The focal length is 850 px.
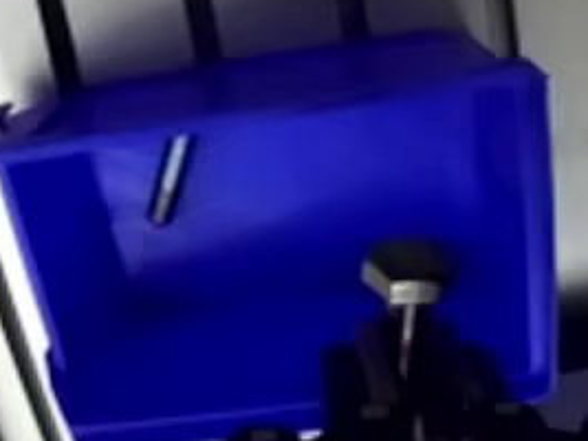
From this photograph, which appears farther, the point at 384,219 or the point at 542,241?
the point at 384,219

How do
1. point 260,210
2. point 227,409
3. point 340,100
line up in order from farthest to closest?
point 260,210 > point 227,409 > point 340,100

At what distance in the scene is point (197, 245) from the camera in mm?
306

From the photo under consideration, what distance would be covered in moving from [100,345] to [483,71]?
6.51 inches

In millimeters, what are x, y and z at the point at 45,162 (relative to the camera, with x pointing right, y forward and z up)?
(-83, 274, 20)

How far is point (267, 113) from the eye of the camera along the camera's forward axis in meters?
0.222

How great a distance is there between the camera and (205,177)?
11.69 inches

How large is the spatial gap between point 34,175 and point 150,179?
4.4 centimetres

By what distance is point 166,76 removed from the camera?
0.895ft

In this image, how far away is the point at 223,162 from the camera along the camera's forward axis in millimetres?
295

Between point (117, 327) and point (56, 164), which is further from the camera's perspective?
point (117, 327)

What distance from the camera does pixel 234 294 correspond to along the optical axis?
12.29 inches

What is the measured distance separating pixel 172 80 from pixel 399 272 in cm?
13.0

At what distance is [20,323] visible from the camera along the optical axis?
12.74 inches

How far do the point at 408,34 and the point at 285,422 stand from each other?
5.16 inches

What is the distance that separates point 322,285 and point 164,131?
112 millimetres

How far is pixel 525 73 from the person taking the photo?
208mm

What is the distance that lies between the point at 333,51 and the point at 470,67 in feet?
0.183

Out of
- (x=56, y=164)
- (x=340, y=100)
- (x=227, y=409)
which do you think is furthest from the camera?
(x=56, y=164)

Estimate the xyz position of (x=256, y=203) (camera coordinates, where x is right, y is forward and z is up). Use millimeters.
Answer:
(-13, 300, 6)

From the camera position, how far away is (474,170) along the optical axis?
0.955 ft

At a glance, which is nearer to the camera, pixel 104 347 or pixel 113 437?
pixel 113 437

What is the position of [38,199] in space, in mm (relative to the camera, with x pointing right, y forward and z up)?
(-85, 274, 7)
